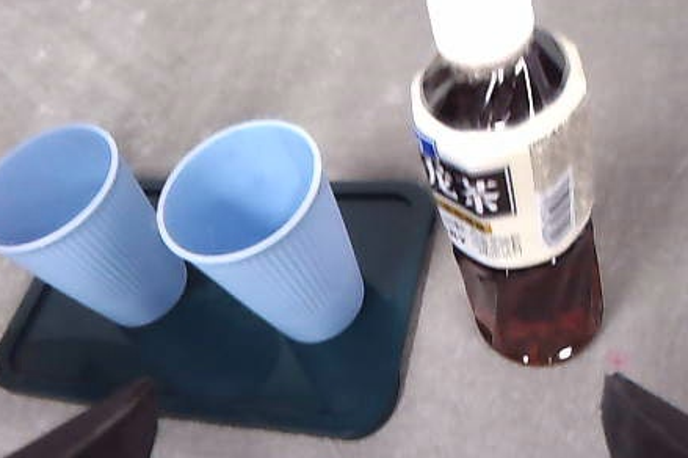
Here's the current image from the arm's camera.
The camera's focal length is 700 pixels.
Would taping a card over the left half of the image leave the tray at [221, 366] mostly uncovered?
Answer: No
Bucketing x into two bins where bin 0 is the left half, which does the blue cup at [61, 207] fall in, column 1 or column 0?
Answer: Column 0
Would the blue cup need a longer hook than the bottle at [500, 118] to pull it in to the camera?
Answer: Yes
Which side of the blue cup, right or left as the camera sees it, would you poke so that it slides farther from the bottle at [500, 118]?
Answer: Right
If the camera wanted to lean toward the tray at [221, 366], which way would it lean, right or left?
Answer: Left
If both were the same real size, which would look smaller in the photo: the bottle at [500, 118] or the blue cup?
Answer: The blue cup
